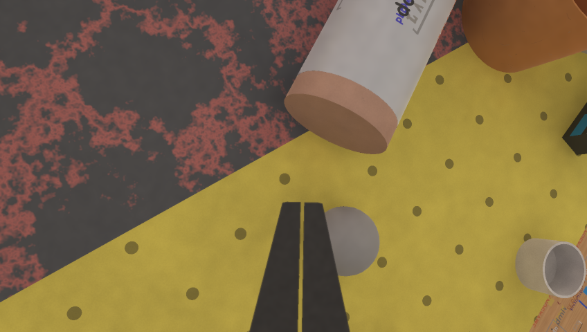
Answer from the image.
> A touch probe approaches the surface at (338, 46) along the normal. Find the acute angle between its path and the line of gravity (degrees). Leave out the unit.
45
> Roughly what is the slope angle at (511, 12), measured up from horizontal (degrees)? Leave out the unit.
88
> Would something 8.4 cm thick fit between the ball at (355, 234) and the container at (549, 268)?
yes
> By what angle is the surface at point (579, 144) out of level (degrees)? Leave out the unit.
90
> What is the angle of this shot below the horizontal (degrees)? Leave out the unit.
74
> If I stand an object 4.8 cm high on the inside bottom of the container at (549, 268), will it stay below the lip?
no
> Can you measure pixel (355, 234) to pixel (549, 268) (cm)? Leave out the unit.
19.3
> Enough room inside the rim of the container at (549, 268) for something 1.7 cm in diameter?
yes
